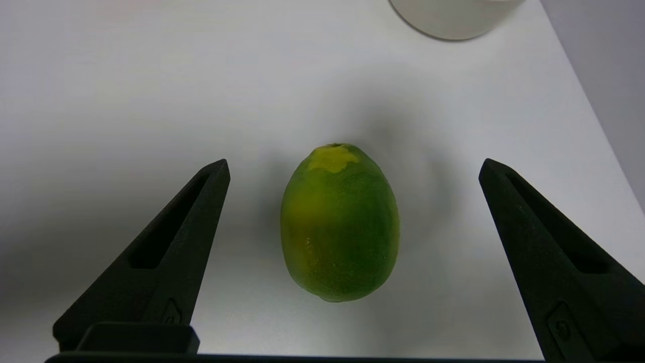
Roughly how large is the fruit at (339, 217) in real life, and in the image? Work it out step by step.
Actual size: about 8.3 cm
Endpoints: (339, 143), (339, 301)
Apparent size = 301 - 143 = 158 px
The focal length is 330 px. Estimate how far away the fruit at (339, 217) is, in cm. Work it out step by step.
Distance = focal length * actual size / apparent size = 330 * 8.3 / 158 = 17.3 cm
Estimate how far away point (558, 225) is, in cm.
9.2
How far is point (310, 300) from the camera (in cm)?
21.5
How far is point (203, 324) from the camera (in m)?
0.198
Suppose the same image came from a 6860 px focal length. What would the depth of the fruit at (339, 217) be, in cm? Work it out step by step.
Distance = focal length * actual size / apparent size = 6860 * 8.3 / 158 = 360.4 cm
